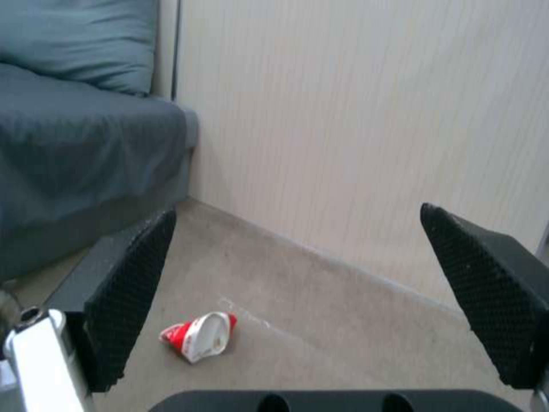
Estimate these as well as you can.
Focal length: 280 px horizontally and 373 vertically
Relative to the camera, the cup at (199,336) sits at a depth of 557 millimetres.
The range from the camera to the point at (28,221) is 557 millimetres.
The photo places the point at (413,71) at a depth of 843 millimetres.
